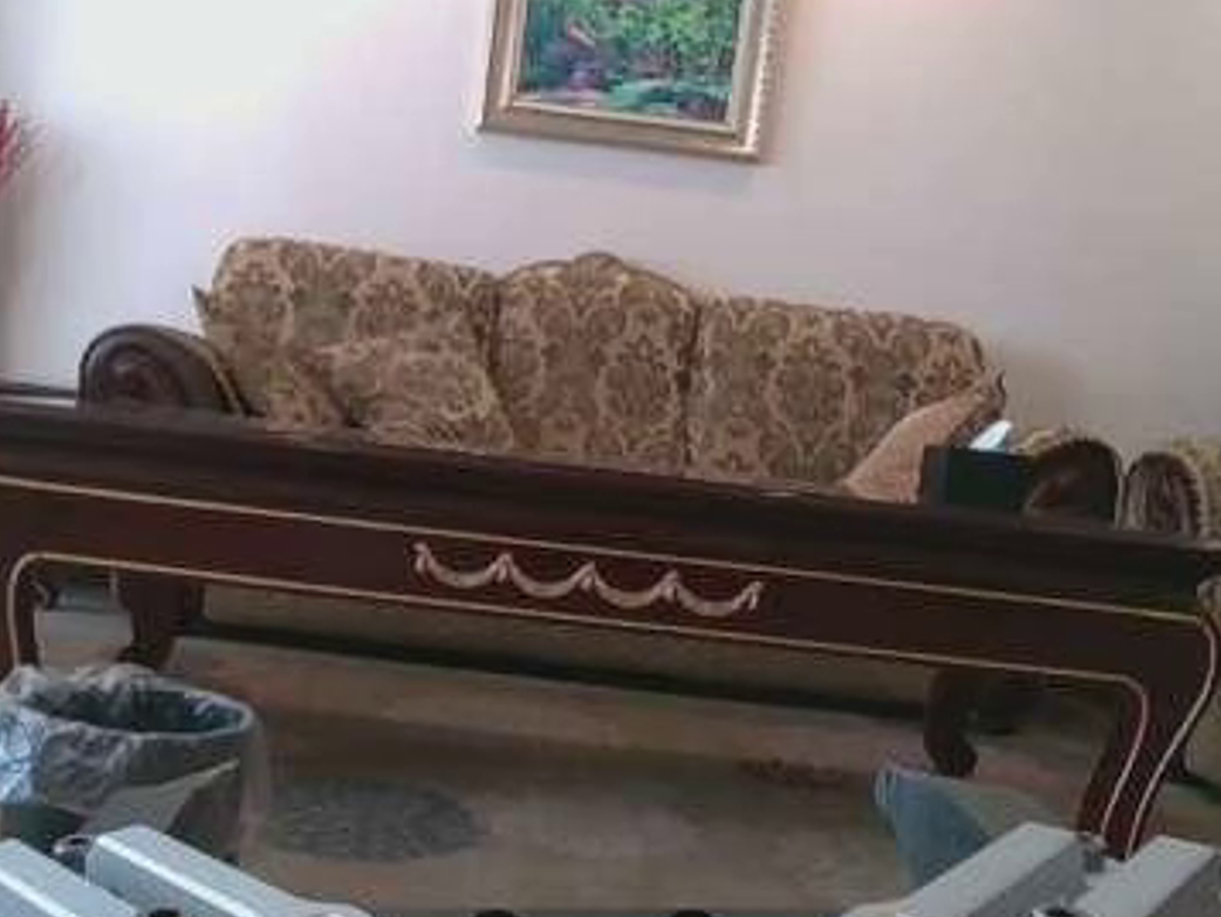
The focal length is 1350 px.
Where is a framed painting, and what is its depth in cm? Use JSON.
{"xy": [631, 39], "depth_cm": 375.8}
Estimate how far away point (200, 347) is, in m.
2.957
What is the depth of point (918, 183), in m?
3.771
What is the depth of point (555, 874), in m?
1.674
